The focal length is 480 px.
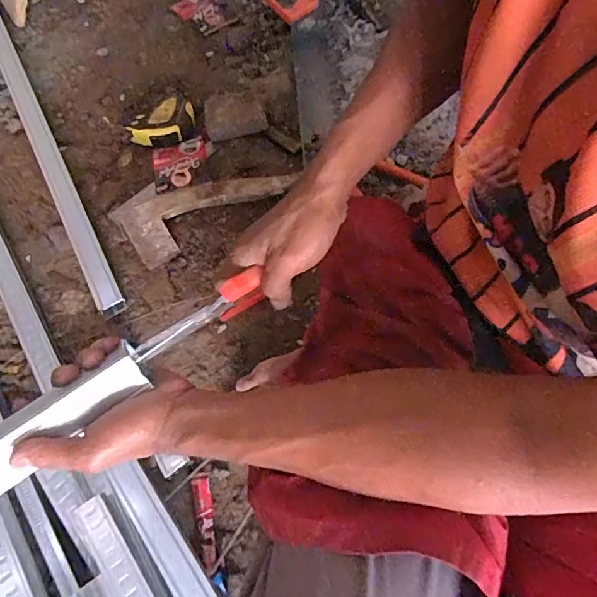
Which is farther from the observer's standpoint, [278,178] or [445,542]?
[278,178]

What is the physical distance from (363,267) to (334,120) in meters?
0.453

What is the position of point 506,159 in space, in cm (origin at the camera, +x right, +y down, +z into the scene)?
(12.7, -8.5, 29.3)

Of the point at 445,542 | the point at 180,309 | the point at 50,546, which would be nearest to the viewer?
the point at 445,542

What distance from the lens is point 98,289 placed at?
667 millimetres

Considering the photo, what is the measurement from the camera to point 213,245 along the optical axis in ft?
2.384

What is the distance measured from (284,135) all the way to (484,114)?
0.567 m

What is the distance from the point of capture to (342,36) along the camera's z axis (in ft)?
2.798

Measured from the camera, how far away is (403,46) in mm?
349

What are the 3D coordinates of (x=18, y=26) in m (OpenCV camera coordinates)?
(-0.538, -0.522, 0.873)

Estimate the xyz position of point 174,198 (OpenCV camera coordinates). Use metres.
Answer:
(-0.183, -0.149, 0.702)

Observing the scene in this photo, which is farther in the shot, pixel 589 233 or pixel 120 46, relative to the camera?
pixel 120 46

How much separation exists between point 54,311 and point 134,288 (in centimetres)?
11.7

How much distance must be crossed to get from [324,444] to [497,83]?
8.92 inches

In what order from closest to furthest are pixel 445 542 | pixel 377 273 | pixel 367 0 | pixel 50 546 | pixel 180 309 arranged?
pixel 445 542 → pixel 377 273 → pixel 50 546 → pixel 180 309 → pixel 367 0

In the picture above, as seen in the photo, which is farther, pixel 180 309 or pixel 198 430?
pixel 180 309

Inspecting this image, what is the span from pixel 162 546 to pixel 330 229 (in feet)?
1.327

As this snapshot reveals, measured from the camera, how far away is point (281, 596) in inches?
11.88

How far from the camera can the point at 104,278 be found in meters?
0.674

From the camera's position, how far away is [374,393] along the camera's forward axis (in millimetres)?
313

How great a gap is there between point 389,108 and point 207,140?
0.496 metres

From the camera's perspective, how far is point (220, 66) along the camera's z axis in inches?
34.50

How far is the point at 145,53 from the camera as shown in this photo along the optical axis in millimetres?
887
